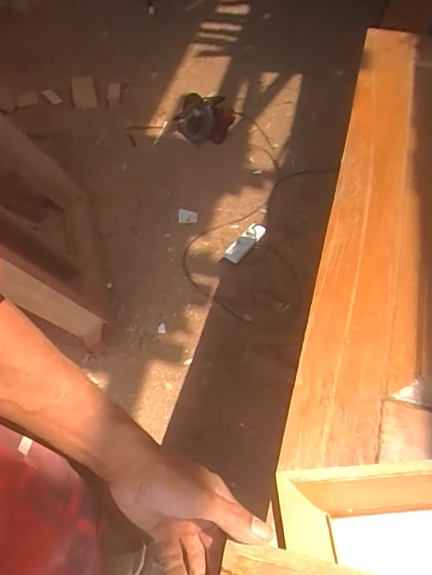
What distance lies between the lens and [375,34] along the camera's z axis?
3.124 feet

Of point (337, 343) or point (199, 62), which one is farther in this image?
point (199, 62)

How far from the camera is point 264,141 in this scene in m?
1.866

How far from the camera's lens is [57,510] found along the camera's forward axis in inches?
13.48

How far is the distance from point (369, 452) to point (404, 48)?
853 millimetres

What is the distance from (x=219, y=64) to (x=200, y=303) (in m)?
1.470

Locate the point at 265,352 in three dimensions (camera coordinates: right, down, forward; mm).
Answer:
(157, 205, 1358)

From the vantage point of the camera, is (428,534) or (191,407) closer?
(428,534)

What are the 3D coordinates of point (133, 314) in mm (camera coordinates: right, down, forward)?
(-275, 89, 1428)

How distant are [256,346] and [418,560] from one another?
101.1 centimetres

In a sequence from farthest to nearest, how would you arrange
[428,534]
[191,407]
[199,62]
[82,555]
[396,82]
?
[199,62] > [191,407] > [396,82] > [428,534] > [82,555]

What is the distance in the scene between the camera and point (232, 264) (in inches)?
60.77

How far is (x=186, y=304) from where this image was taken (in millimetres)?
1440

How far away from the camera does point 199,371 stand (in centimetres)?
133.4

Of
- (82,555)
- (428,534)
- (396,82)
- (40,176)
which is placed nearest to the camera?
(82,555)

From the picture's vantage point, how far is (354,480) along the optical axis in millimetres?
411

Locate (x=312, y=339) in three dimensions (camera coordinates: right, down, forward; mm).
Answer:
(117, 64, 523)

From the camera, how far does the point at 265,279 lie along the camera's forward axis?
152.5 centimetres

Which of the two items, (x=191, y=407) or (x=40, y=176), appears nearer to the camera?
(x=191, y=407)

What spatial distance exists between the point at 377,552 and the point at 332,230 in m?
0.405

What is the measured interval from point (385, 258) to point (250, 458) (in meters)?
0.822

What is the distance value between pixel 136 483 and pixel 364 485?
21.6cm

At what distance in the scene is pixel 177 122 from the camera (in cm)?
191.3
